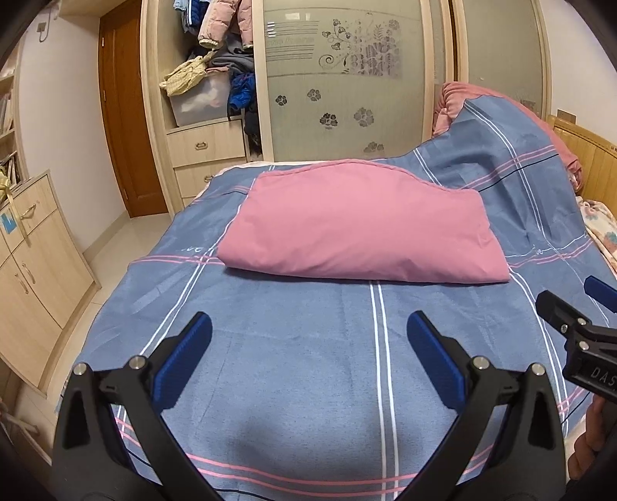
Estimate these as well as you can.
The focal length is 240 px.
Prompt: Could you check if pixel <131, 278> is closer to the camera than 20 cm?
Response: no

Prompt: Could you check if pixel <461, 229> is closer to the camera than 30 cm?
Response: no

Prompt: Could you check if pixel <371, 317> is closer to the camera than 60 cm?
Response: yes

